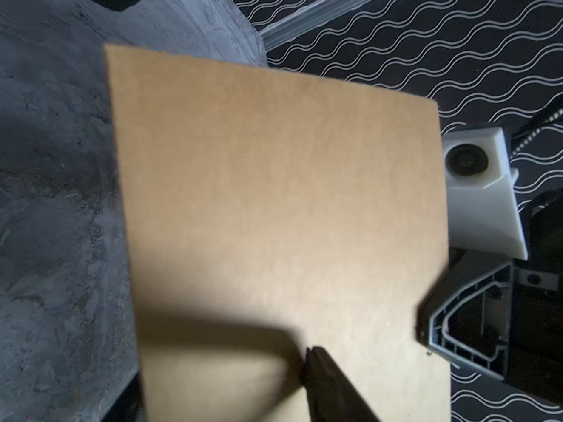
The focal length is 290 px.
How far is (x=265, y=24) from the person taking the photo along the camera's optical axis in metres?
0.687

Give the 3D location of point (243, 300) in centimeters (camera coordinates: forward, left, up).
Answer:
(8.1, 1.1, -2.4)

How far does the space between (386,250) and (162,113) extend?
0.334 feet

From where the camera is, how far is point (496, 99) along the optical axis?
23.93 inches

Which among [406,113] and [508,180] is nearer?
[406,113]

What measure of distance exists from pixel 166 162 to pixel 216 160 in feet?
0.045

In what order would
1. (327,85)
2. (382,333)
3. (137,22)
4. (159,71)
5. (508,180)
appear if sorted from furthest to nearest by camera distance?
1. (137,22)
2. (508,180)
3. (382,333)
4. (327,85)
5. (159,71)

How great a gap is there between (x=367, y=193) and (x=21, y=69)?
0.709 ft

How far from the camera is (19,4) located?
16.1 centimetres

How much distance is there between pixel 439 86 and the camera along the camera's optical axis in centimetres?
63.8

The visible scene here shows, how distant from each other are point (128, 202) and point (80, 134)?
179 mm

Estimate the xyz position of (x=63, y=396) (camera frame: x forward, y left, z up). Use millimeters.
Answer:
(155, 130, -104)

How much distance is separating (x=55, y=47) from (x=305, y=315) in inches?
9.29

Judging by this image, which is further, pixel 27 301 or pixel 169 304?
pixel 27 301

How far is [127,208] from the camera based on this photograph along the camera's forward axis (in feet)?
0.198

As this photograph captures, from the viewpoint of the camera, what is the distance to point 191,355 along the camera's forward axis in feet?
0.234

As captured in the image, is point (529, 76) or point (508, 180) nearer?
point (508, 180)

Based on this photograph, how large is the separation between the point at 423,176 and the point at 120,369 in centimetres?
22.4

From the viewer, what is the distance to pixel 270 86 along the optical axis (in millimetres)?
85

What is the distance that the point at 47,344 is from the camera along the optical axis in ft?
0.495

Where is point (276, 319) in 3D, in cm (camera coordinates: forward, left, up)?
(8.9, 0.2, -3.1)

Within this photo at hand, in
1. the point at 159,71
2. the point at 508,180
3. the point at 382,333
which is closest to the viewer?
the point at 159,71

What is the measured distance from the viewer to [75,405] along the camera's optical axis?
0.528ft
